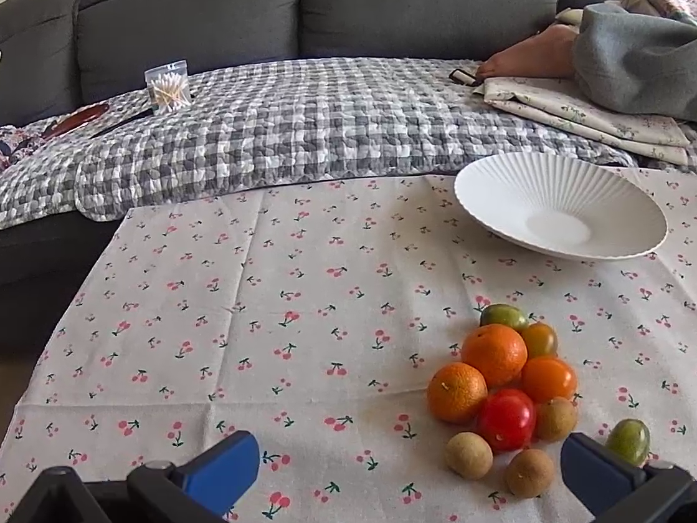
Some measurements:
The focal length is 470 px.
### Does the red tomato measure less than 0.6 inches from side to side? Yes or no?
No.

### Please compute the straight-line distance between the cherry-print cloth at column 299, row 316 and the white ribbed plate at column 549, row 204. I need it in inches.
The distance is about 11.6 inches.

